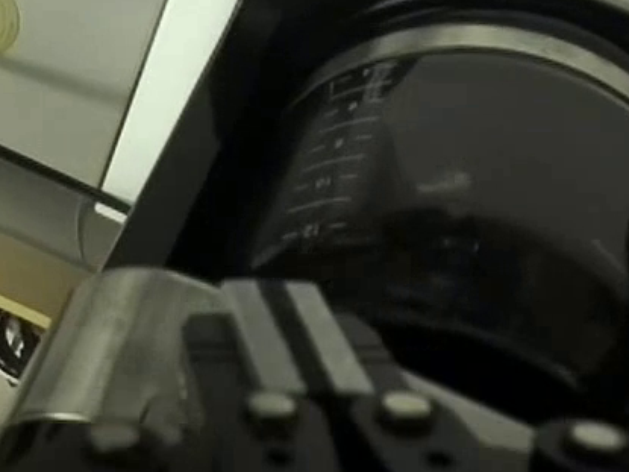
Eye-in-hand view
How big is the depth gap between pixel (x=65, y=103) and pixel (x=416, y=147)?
by 38.8 cm
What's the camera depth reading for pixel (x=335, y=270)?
32.7 cm, roughly.
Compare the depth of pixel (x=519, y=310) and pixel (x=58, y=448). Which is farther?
Pixel (x=519, y=310), I'd say.
